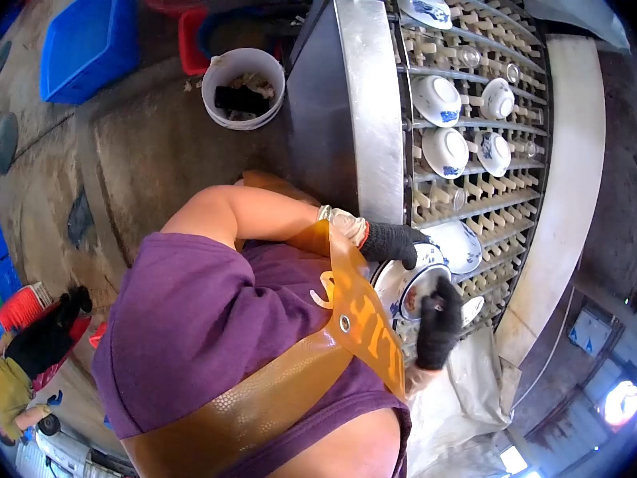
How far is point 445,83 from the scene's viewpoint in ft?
1.089

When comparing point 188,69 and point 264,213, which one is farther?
point 188,69

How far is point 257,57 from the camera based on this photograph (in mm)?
714

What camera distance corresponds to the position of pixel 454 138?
38.0 centimetres

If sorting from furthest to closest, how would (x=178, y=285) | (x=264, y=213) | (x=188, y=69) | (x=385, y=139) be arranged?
(x=188, y=69), (x=385, y=139), (x=264, y=213), (x=178, y=285)

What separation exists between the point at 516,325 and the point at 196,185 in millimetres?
1620

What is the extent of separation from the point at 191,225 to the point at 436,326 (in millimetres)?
346

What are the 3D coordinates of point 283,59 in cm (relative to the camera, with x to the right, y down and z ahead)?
(-15.5, -82.9, 90.5)

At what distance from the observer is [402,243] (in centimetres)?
33.7

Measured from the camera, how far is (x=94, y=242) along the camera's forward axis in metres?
1.009

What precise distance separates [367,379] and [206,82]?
0.941m

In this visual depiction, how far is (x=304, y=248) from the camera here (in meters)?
0.342

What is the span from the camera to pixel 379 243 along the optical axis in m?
0.336

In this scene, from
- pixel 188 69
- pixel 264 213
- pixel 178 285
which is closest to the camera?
pixel 178 285

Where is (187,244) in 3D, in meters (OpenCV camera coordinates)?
(-0.100, 0.004, 0.169)

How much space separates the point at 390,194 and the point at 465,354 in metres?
0.792

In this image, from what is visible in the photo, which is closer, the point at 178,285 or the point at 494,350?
the point at 178,285

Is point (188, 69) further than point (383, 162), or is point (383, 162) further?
point (188, 69)

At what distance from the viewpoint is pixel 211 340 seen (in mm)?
109

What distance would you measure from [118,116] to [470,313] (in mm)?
1835

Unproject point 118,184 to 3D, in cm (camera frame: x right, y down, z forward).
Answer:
(-109.4, -29.9, 98.9)

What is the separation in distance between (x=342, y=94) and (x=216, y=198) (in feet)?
0.770

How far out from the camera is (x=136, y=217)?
109.3cm
